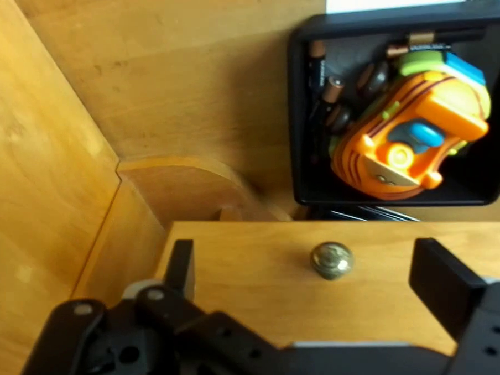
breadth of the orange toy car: 0.065 m
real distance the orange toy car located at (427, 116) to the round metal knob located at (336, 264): 0.129 m
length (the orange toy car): 0.106 m
